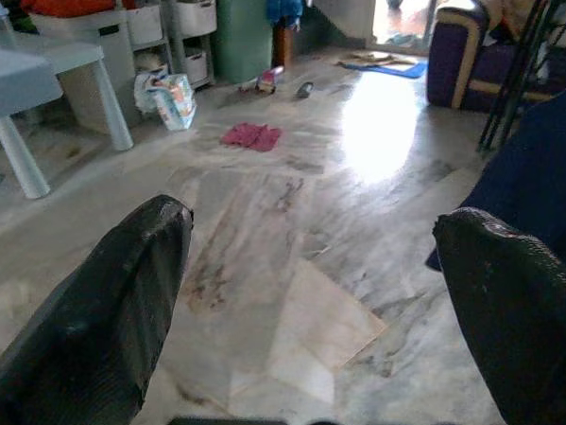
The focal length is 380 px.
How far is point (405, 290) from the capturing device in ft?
3.51

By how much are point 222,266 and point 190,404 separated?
39.7 cm

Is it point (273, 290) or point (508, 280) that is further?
point (273, 290)

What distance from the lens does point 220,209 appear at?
1.34m

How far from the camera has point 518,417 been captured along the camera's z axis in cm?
7.1

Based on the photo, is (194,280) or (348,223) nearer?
(194,280)

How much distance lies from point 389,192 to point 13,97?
3.985 feet

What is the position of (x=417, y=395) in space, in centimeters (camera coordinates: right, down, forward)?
(29.4, 40.0, 84.6)

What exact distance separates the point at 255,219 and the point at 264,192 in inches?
6.06

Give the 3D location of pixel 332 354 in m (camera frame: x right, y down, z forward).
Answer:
(0.117, 0.338, 0.918)

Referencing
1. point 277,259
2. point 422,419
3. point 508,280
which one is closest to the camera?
point 508,280

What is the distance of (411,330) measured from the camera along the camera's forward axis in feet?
3.18

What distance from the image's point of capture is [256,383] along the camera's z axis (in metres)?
0.86

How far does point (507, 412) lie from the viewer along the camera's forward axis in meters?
0.07

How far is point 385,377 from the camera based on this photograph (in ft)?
2.87

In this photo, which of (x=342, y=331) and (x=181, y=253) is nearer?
(x=181, y=253)

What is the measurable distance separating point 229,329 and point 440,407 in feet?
1.67

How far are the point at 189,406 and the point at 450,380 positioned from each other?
582mm

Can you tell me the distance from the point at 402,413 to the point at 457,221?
862mm

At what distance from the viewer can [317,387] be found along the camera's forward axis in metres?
0.86

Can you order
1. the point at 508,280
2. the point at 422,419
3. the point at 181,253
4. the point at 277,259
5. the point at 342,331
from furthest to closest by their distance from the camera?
the point at 277,259 → the point at 342,331 → the point at 422,419 → the point at 181,253 → the point at 508,280

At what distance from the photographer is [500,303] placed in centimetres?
7.5

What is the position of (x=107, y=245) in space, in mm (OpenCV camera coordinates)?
(-34, 6, 74)
